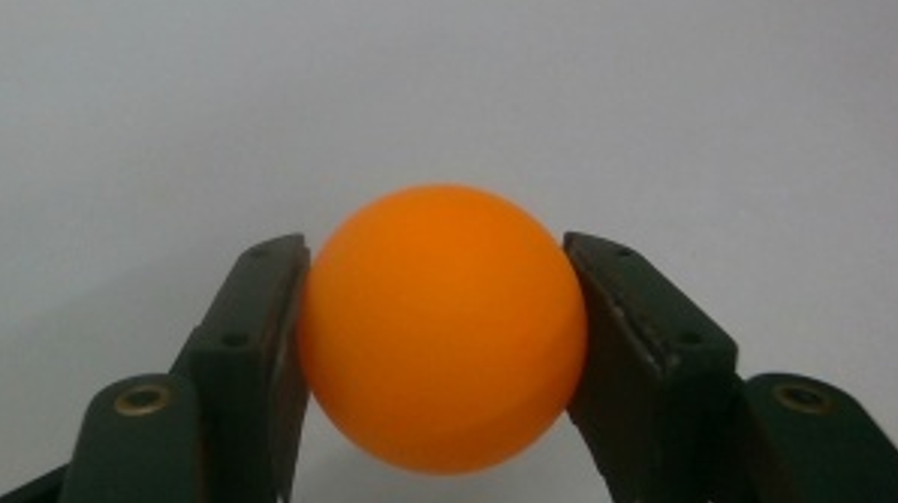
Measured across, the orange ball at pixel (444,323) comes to 3.5 centimetres.
